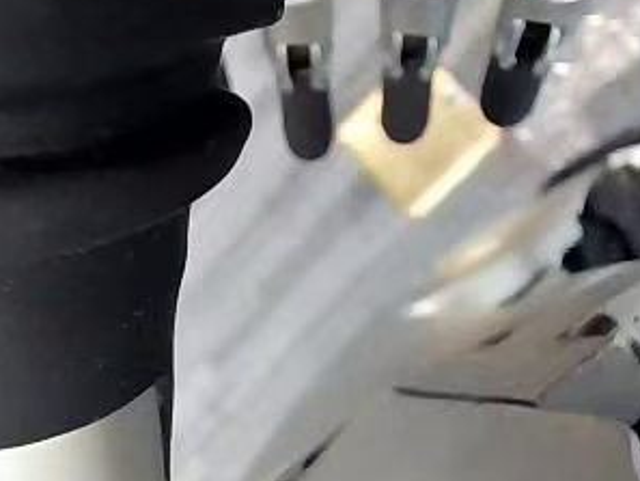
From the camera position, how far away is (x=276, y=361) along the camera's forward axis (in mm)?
681

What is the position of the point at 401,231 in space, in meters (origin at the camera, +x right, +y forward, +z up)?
(0.078, 0.609, 0.008)

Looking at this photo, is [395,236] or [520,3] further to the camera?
[395,236]

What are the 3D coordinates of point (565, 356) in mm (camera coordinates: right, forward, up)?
(66, 170, -32)

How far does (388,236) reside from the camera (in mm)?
614

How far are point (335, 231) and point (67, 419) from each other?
57.2 cm

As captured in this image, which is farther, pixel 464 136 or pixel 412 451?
pixel 464 136

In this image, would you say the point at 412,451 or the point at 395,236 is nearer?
the point at 412,451

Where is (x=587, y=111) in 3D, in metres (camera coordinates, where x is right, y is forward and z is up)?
(0.229, 0.536, 0.111)

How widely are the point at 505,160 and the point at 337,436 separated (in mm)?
469

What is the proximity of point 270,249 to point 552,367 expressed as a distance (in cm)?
50.8

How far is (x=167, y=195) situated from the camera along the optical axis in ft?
0.186

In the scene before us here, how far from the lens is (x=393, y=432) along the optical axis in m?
0.128

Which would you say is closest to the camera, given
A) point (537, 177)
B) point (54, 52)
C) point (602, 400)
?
point (54, 52)

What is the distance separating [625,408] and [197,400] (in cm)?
61.6

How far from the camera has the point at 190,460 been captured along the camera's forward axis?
0.740 m

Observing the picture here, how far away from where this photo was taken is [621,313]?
172 millimetres

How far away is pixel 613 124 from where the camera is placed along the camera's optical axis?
531mm

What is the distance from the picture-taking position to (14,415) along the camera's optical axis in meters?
0.062

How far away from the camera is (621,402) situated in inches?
6.38

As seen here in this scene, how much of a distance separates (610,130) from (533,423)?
48.2 cm

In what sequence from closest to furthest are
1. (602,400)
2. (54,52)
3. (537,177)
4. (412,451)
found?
(54,52), (412,451), (602,400), (537,177)
